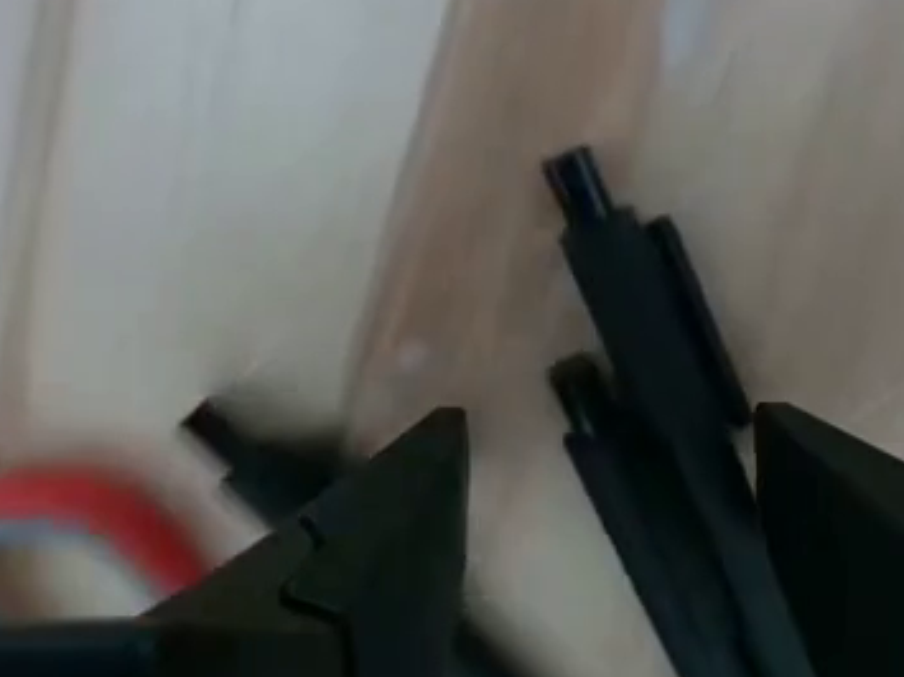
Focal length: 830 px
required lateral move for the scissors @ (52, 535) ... left
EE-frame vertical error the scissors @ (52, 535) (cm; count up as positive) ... -1.4
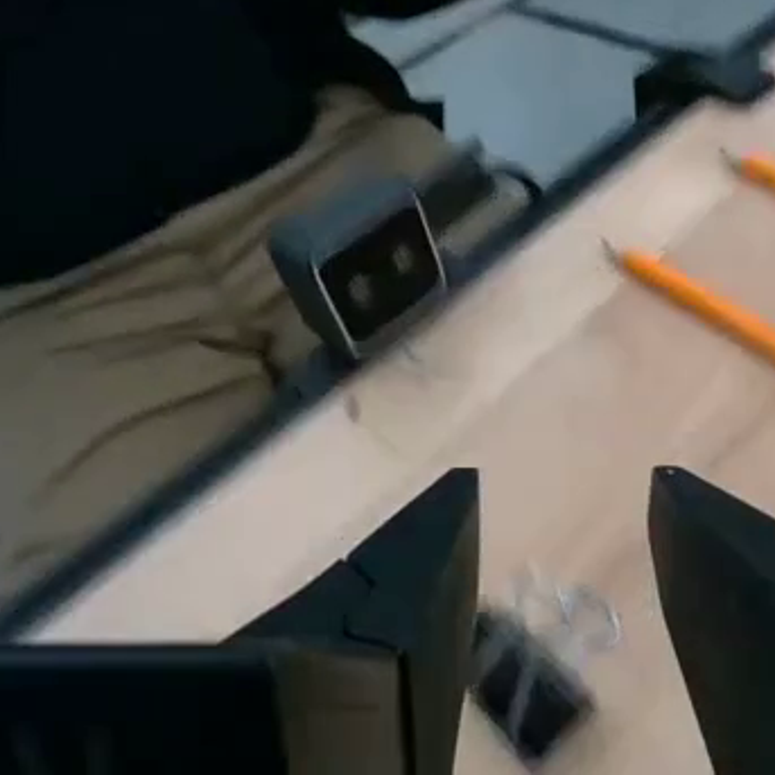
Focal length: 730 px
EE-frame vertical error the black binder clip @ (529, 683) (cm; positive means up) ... -6.8
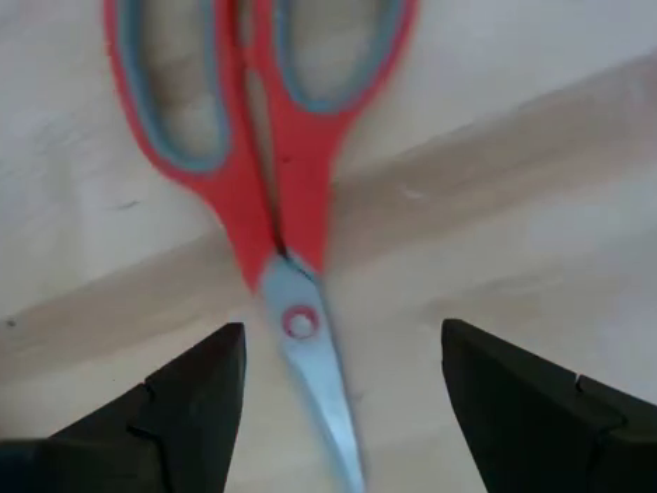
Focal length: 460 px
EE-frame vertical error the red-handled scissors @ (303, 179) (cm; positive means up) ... +3.4
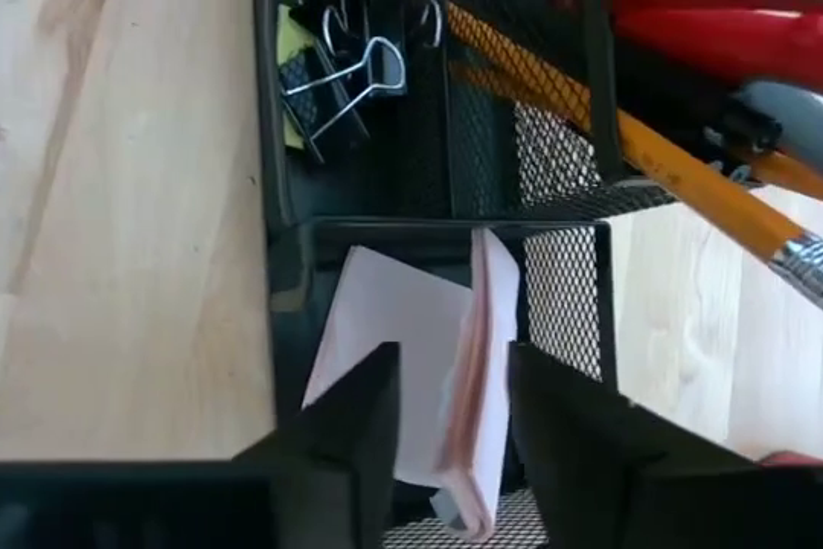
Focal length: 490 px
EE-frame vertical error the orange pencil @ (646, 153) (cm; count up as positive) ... +4.4
